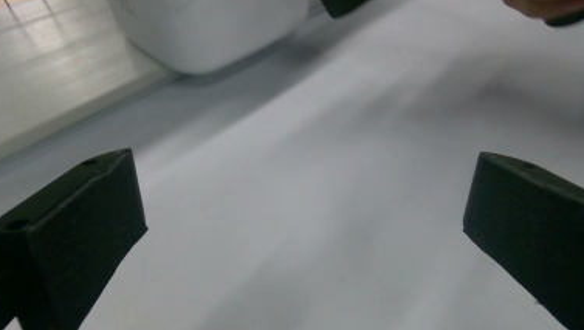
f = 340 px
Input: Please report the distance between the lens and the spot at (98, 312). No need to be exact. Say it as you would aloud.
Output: One hundred twenty-nine millimetres
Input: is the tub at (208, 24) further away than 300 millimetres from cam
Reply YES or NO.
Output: NO
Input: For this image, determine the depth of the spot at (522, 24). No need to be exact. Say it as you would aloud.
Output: Two hundred ninety-six millimetres
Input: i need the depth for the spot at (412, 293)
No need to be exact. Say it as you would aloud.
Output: One hundred forty millimetres
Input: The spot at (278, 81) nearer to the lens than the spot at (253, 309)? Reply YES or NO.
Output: NO
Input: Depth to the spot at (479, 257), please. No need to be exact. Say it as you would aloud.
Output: One hundred fifty-two millimetres
